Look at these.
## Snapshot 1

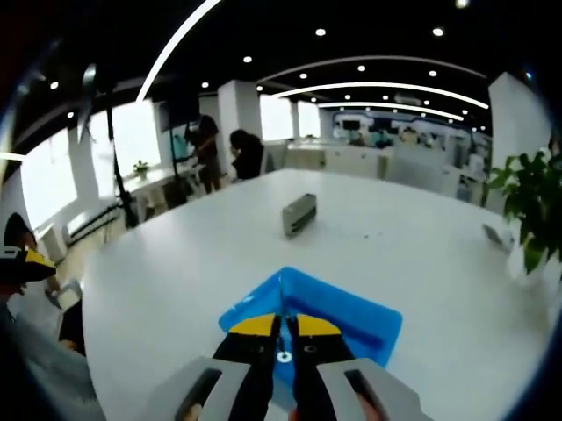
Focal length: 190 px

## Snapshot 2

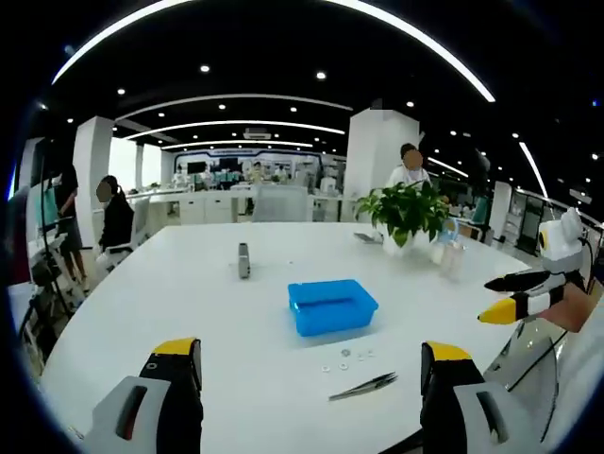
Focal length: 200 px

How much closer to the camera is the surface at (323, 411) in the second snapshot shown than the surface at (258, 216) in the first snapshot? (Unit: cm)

33.5

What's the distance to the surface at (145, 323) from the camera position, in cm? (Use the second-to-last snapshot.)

20.6

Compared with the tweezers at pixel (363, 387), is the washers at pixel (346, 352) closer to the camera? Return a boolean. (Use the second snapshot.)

False

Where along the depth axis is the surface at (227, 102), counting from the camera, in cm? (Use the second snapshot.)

318.4

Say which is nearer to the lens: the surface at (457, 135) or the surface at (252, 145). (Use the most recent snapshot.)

surface at (457, 135)

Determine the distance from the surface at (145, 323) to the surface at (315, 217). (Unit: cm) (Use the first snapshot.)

47.3

